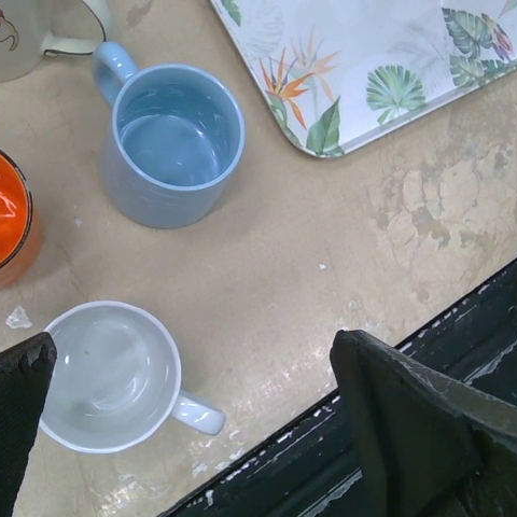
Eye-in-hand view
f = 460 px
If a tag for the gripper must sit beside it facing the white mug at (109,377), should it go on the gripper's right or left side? Left.
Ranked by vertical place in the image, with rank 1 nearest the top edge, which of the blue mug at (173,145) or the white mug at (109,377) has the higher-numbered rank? The white mug.
